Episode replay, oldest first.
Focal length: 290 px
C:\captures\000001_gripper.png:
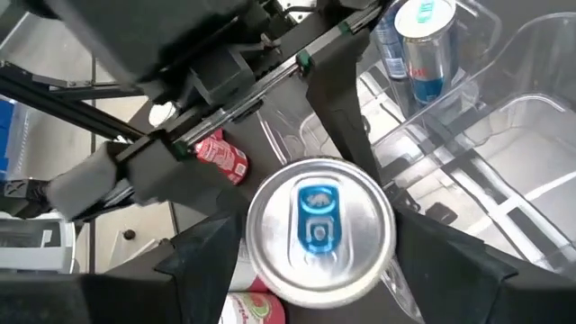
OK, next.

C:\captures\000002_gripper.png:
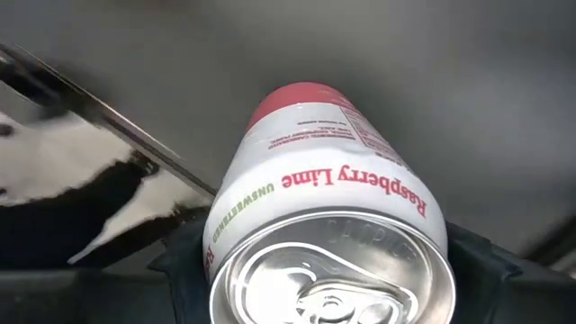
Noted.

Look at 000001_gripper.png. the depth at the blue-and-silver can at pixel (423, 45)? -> about 28.0 centimetres
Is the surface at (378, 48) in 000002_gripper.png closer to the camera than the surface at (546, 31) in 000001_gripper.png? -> yep
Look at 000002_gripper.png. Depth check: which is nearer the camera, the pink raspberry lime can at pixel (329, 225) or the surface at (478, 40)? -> the pink raspberry lime can at pixel (329, 225)
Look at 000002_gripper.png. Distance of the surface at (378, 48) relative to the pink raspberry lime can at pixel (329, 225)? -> about 18.6 centimetres
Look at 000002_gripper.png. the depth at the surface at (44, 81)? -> about 23.5 centimetres
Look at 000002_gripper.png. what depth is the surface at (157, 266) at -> about 6.1 centimetres
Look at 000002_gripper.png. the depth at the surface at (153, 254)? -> about 6.8 centimetres
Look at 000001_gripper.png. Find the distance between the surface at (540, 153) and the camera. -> about 30.5 centimetres
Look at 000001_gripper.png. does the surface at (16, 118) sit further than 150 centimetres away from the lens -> yep
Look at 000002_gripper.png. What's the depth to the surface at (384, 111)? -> about 22.6 centimetres
